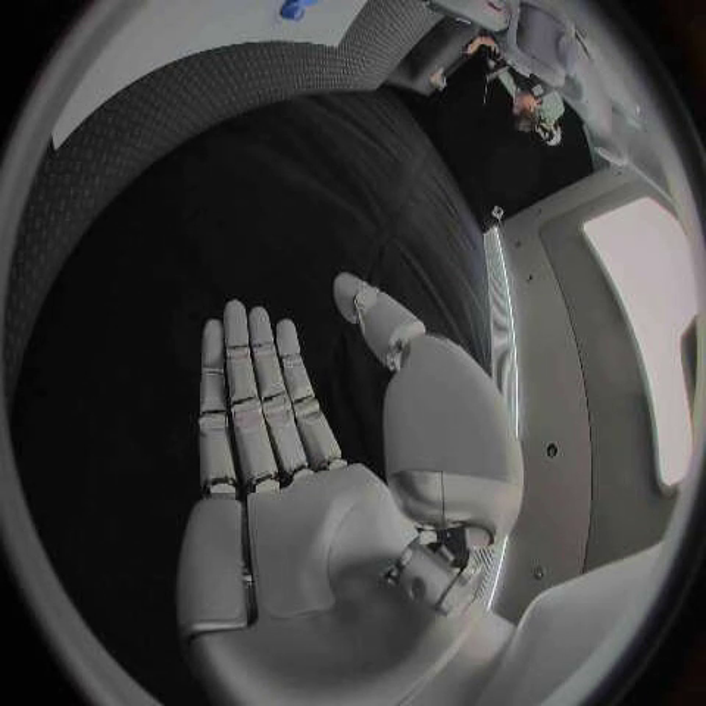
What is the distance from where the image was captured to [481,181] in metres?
2.018

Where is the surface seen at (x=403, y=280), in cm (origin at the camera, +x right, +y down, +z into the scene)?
(29.8, -31.2, 99.8)

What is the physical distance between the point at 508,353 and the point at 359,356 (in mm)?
2021

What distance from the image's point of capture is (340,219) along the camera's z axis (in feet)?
2.608

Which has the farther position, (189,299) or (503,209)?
(503,209)

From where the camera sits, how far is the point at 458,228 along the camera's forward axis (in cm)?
171.0

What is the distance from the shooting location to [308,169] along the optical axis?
729 mm

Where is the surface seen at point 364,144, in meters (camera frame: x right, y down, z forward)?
(0.108, -1.078, 1.010)

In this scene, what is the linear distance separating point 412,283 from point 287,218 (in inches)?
27.91

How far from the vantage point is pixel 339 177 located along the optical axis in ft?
2.729

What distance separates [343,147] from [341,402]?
3.548 feet

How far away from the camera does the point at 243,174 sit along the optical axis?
54.8cm

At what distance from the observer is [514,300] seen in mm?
1953

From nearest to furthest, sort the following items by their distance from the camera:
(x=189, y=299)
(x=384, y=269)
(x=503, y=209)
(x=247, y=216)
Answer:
(x=189, y=299)
(x=247, y=216)
(x=384, y=269)
(x=503, y=209)

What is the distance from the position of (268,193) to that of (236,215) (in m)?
0.156

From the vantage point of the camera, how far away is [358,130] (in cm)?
100.2

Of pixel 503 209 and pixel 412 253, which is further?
pixel 503 209

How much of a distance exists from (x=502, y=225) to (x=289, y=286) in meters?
3.332

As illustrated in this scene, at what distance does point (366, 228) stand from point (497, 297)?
2.003 metres

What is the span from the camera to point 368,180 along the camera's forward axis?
96.5 cm

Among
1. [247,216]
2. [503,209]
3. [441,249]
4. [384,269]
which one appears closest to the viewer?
[247,216]

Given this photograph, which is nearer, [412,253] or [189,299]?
[189,299]

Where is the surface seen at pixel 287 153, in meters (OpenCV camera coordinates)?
(-0.259, -0.696, 0.674)
